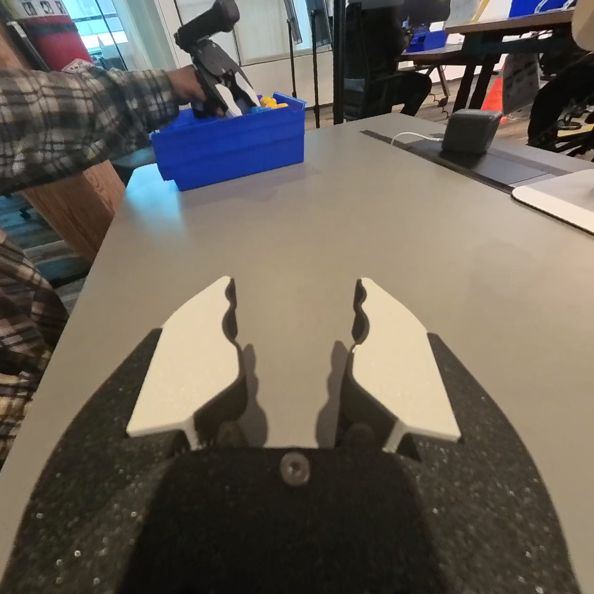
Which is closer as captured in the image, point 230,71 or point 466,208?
point 466,208

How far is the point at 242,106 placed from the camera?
52.1 cm

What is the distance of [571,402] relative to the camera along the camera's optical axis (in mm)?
162

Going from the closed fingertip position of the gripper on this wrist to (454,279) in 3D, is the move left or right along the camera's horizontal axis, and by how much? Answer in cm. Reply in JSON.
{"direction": "right", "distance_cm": 15.7}

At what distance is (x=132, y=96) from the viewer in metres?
0.445

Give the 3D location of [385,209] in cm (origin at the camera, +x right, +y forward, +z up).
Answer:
(12.8, 36.1, 12.6)

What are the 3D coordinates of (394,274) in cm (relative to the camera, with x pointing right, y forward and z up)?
(10.3, 26.4, 2.3)

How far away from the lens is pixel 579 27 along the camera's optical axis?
268 mm

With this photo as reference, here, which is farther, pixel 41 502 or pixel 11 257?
pixel 11 257

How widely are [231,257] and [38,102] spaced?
36.7 centimetres

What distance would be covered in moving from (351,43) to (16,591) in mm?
2740

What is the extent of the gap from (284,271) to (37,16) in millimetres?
737

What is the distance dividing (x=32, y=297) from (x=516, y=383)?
0.513 m

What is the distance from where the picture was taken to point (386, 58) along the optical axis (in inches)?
74.91

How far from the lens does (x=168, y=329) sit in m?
0.089

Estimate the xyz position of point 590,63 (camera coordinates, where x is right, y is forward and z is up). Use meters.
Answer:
(1.792, 1.520, 1.424)

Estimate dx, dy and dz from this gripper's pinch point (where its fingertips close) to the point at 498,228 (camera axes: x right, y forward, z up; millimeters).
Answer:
(242, 155, 73)

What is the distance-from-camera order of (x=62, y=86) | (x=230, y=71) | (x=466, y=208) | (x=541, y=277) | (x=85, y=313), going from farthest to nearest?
(x=230, y=71) > (x=62, y=86) > (x=466, y=208) > (x=85, y=313) > (x=541, y=277)

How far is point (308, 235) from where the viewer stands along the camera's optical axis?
33.7 cm

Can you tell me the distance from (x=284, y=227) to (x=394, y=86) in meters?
2.395

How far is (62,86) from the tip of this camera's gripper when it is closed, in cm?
53.0

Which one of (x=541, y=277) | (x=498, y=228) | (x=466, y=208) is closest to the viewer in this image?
(x=541, y=277)

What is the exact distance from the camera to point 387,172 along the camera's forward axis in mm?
451

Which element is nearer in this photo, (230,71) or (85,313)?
(85,313)

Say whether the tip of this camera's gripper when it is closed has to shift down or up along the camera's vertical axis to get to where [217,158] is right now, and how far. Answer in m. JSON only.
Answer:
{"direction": "up", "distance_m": 0.251}

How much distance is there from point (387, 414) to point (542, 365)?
195mm

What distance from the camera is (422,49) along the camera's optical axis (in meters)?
2.023
